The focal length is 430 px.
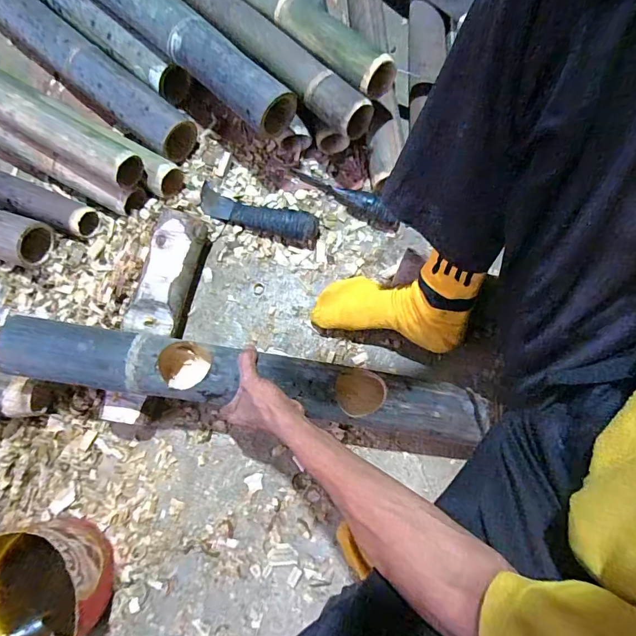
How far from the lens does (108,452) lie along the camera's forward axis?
586 millimetres

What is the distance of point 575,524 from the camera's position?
0.298 m

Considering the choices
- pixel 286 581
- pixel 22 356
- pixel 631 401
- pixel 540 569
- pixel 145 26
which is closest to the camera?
pixel 631 401

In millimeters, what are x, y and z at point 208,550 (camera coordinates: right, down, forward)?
(-144, 303, 562)

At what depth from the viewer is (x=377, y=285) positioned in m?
0.630

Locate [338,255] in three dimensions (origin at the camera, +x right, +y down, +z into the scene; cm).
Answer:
(3.1, -9.8, 66.1)

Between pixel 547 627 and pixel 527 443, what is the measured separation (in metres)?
0.216

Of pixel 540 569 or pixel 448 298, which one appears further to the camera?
pixel 448 298

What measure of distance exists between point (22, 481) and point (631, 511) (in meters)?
0.660

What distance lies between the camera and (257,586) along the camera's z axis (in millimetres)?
557

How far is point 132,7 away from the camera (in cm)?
61.0

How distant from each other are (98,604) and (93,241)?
19.26 inches

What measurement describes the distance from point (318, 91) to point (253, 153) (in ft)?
0.535

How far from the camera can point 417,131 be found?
0.390 meters

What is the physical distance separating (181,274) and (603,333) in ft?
1.633

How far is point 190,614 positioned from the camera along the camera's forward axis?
21.61 inches

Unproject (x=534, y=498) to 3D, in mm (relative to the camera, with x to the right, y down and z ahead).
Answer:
(186, 155, 384)

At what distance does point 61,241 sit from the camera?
627mm

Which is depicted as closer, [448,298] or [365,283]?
[448,298]

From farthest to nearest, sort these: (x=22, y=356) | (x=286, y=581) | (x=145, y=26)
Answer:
1. (x=145, y=26)
2. (x=286, y=581)
3. (x=22, y=356)

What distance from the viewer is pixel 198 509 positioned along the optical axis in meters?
0.576

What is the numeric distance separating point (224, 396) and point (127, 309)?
223 millimetres

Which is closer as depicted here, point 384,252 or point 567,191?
point 567,191
